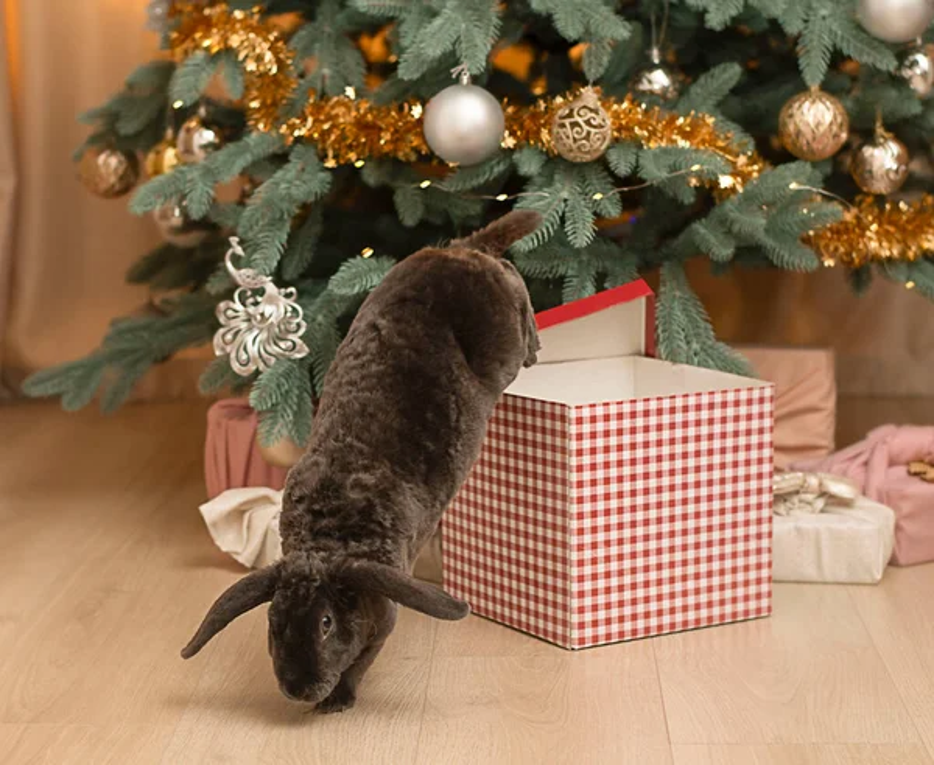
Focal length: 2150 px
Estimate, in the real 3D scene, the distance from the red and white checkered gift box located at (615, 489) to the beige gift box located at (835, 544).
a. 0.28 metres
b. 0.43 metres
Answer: a. 0.28 metres
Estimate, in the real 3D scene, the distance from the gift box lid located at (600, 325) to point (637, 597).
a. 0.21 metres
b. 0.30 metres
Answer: b. 0.30 metres
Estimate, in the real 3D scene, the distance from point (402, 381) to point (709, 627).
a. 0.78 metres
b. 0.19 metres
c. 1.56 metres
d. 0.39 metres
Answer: d. 0.39 metres
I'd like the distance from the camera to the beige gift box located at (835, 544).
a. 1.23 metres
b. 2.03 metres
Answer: b. 2.03 metres
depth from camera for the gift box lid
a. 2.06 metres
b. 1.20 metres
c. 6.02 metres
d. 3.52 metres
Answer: a. 2.06 metres
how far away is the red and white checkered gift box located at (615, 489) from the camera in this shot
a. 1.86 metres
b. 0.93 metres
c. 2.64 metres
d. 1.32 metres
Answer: a. 1.86 metres
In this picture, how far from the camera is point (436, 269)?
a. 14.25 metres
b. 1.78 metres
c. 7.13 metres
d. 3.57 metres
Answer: b. 1.78 metres
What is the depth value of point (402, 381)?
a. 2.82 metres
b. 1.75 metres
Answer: b. 1.75 metres
